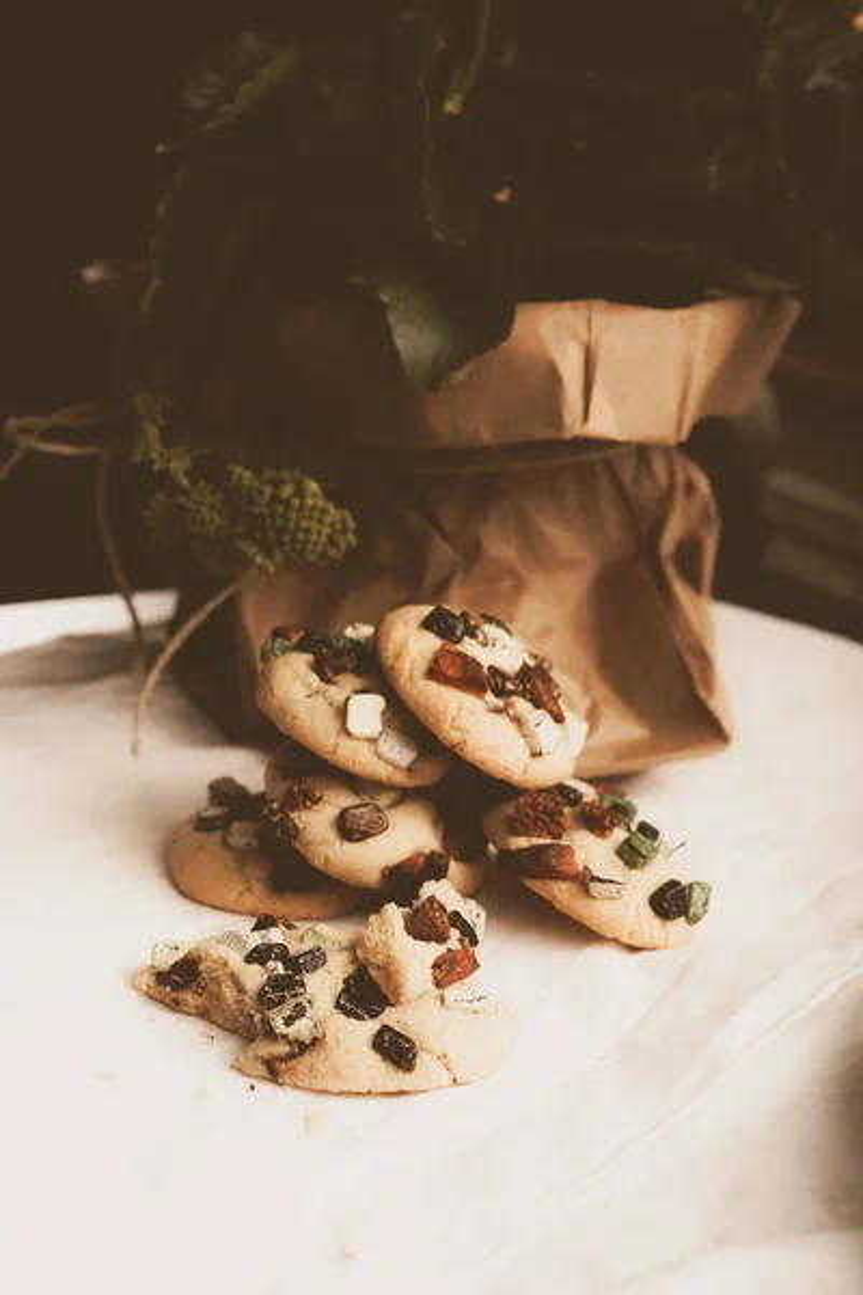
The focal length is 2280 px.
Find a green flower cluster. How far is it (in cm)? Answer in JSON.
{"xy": [238, 508], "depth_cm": 77.5}
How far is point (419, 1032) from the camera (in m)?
0.639
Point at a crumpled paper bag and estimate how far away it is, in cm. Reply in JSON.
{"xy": [512, 499], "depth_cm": 80.0}
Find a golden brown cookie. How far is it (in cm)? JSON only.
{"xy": [482, 693], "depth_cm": 69.9}
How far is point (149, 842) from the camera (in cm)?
75.4
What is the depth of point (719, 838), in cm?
77.5
